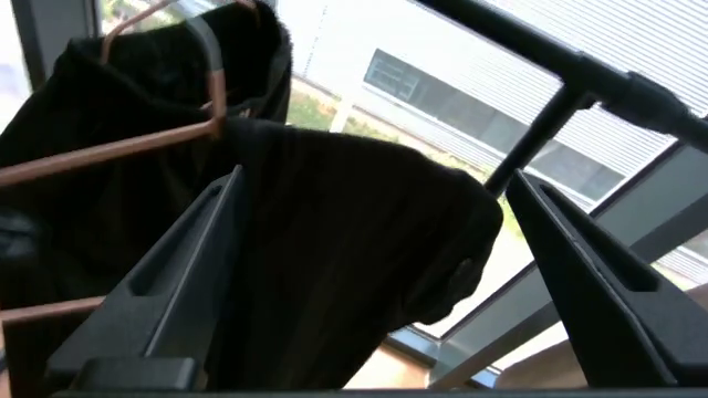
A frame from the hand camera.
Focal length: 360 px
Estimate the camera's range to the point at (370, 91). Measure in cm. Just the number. 93.1
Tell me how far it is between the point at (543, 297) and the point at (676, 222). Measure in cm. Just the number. 35.0
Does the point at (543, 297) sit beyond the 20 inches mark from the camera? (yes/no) Yes.
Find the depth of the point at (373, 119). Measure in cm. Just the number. 96.5
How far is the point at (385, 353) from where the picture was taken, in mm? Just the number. 1356
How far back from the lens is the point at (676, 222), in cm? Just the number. 70.0
